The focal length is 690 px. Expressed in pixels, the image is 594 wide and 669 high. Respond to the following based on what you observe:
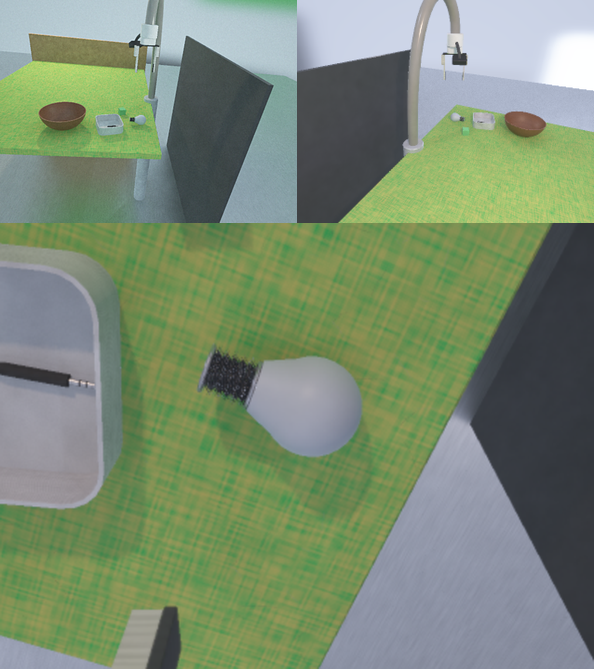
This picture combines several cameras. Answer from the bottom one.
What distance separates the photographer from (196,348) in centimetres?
36.3

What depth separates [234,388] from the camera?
33.6cm

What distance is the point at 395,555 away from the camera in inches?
55.84

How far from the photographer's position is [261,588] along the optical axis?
1.397 ft

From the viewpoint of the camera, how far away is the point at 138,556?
417 millimetres

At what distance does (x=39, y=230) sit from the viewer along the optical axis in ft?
1.12

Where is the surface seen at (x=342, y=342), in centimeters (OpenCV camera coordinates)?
(2.4, -5.4, 36.0)

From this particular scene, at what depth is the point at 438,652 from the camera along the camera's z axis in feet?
5.00

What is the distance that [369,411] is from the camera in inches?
14.77

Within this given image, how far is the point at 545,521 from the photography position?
2.965 feet

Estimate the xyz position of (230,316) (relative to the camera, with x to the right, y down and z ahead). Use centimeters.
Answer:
(-3.4, -6.6, 35.5)
